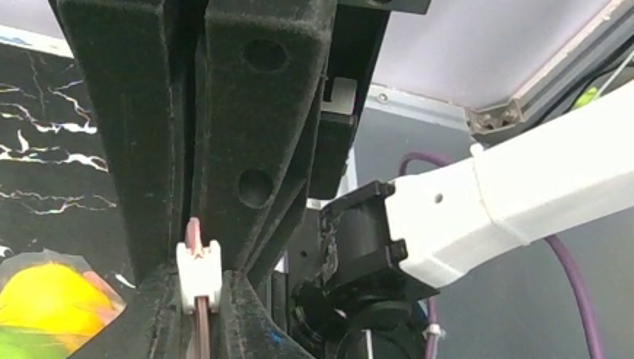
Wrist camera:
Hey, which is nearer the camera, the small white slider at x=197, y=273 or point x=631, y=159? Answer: small white slider at x=197, y=273
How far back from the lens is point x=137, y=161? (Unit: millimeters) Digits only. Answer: 136
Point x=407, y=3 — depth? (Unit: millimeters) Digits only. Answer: 127
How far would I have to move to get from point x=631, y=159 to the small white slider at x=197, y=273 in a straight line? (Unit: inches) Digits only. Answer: 11.6
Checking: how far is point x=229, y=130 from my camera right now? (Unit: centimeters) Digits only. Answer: 12.7
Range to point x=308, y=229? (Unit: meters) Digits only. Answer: 0.572
